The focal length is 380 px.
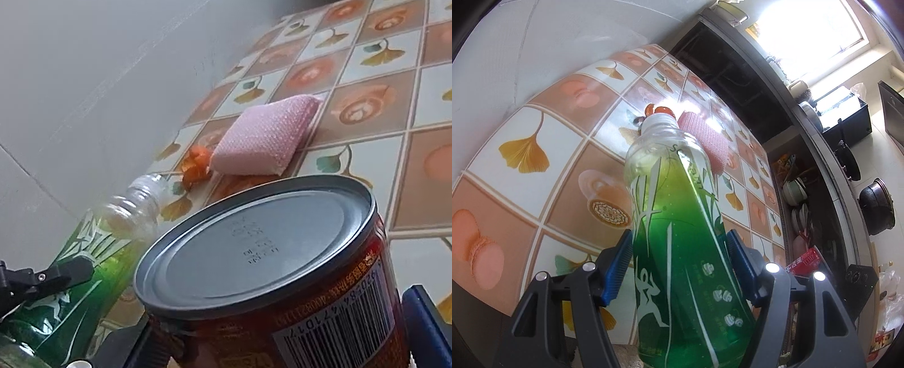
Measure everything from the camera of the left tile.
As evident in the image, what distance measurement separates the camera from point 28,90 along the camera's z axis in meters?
0.451

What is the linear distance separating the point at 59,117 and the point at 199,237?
17.80 inches

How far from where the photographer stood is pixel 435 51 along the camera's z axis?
12.54 inches

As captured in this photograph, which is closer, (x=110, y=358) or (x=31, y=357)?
(x=110, y=358)

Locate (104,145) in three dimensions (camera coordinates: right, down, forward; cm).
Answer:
(-17.7, -5.6, 52.9)

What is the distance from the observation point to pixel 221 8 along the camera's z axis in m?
0.694

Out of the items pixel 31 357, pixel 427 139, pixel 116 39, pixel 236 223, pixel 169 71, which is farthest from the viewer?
pixel 169 71

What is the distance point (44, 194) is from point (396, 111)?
0.428m

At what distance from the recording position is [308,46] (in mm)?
523

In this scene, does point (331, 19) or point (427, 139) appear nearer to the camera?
point (427, 139)

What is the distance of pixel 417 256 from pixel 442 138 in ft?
0.331

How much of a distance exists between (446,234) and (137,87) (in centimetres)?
49.9

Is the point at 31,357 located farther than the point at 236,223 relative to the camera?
Yes

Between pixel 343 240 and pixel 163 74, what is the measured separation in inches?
22.70

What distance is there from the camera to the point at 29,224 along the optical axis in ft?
1.466

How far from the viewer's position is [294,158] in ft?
1.086

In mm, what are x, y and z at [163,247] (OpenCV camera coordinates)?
(-18, 18, 109)

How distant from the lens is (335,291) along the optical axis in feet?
0.236

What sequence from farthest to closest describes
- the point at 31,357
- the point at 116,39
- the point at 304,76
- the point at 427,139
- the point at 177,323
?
the point at 116,39 → the point at 304,76 → the point at 427,139 → the point at 31,357 → the point at 177,323

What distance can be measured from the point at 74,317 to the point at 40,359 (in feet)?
0.129

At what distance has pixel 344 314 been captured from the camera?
7.3 centimetres

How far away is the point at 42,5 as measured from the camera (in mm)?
457

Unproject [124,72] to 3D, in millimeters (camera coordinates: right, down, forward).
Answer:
(-160, -170, 555)
